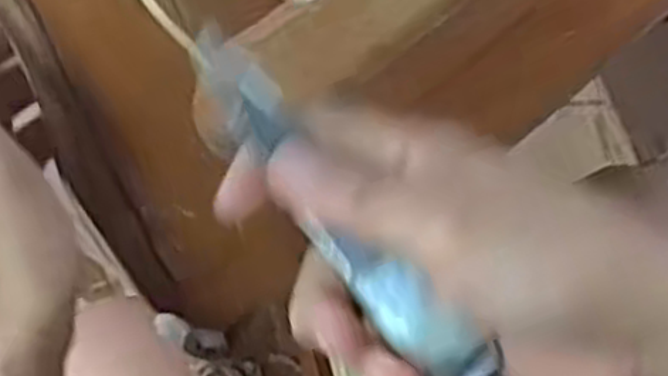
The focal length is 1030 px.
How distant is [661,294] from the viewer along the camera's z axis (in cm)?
27.6

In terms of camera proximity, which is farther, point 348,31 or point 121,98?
point 348,31

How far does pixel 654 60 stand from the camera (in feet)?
3.526

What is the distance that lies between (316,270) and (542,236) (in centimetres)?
7.6

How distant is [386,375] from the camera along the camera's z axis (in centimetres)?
30.5

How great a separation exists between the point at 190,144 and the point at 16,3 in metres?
0.082

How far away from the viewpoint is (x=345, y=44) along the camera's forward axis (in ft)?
1.438

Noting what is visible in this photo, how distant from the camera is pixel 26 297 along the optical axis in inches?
12.42

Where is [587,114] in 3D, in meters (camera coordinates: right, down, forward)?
(0.267, -0.078, 1.091)

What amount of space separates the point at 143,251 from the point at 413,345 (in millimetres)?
124

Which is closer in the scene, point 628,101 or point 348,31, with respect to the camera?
point 348,31

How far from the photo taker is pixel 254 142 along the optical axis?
12.80 inches

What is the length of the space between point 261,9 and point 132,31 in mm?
48

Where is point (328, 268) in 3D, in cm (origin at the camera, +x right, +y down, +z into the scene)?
(-0.2, 2.5, 32.3)

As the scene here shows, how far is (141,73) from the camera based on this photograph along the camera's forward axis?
35.5cm

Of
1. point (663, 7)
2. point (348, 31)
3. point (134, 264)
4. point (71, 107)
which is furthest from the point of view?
point (663, 7)

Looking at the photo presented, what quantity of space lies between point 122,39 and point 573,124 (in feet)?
2.666

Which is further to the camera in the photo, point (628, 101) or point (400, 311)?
point (628, 101)

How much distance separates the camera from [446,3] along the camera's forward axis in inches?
17.34

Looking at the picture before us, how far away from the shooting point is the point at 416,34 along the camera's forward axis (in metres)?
0.433

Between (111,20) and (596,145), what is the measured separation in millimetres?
797

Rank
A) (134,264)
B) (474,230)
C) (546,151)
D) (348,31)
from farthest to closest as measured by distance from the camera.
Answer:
(546,151) → (348,31) → (134,264) → (474,230)

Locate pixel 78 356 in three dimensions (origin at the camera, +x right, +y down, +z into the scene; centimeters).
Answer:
(-12.4, 8.2, 49.8)
